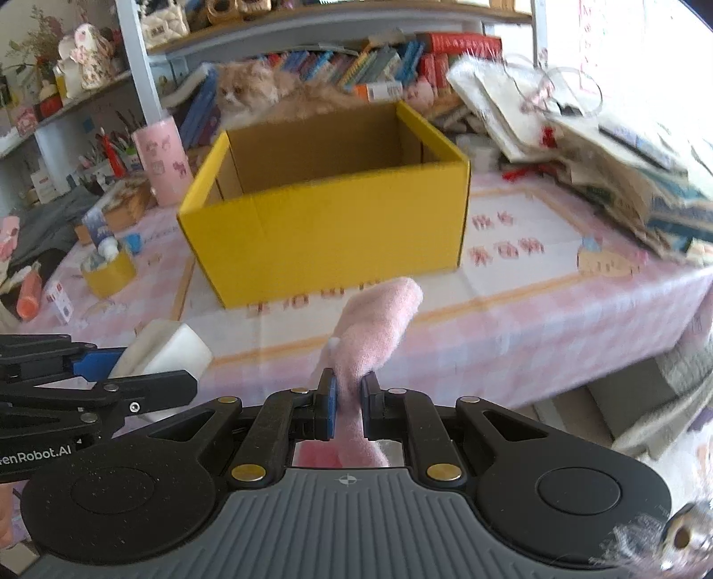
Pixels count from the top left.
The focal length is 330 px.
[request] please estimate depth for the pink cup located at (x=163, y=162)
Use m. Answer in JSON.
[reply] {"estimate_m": 0.493}
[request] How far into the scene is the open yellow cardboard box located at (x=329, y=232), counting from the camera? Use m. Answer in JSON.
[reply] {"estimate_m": 0.266}
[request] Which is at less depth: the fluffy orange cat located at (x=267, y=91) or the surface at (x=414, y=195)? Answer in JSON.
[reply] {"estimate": "surface at (x=414, y=195)"}
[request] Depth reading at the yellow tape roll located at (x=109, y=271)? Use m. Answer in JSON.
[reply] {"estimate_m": 0.352}
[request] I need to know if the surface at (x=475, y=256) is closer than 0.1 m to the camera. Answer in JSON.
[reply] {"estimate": false}
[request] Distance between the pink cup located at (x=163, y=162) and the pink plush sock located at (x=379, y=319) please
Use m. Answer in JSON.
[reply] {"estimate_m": 0.545}
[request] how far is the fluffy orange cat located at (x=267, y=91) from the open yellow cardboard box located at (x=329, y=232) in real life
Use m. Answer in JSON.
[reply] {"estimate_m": 0.461}
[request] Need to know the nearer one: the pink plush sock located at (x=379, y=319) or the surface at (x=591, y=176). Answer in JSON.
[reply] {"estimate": "pink plush sock located at (x=379, y=319)"}
